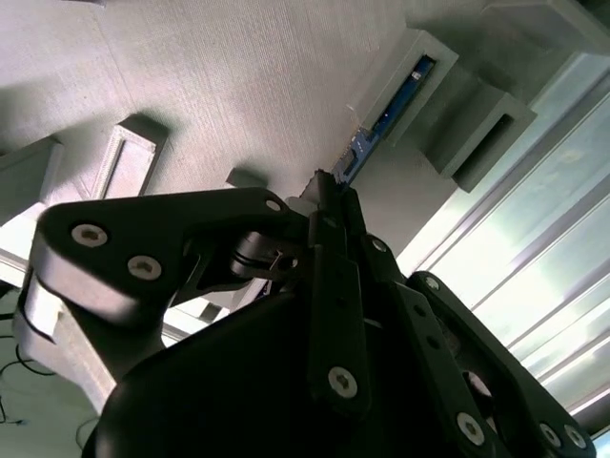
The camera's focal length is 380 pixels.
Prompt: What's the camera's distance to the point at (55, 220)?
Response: approximately 2.9 inches

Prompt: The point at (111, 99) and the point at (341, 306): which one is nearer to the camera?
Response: the point at (341, 306)

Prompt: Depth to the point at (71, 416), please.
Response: approximately 56.6 inches

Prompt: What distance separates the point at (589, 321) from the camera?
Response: approximately 8.4 inches

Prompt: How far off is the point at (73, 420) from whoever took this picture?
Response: approximately 57.0 inches

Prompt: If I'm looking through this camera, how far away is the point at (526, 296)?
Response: approximately 8.1 inches

